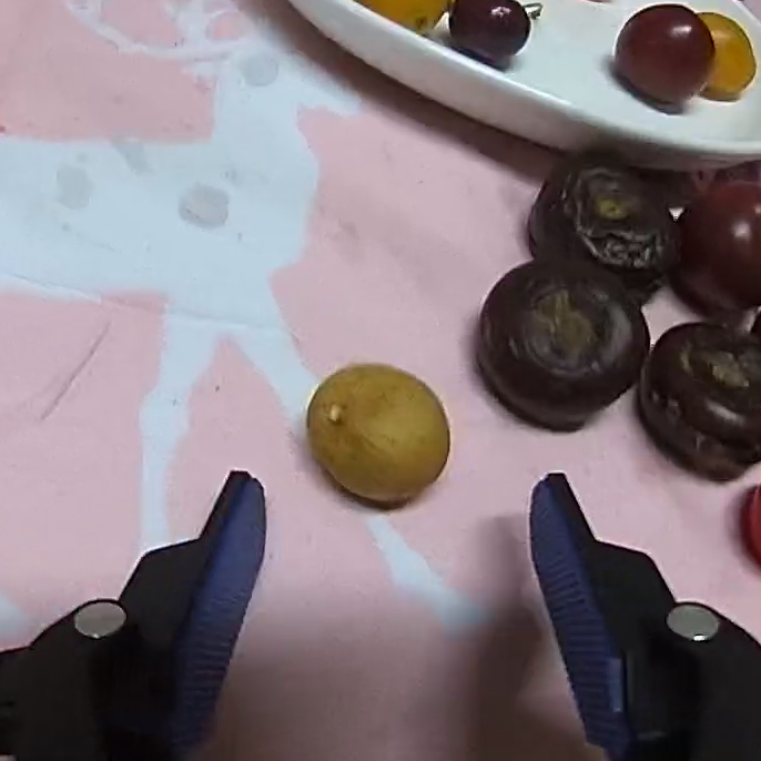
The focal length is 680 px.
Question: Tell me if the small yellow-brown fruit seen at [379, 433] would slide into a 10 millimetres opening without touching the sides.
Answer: no

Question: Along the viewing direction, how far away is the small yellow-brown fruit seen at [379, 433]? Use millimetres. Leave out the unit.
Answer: 120

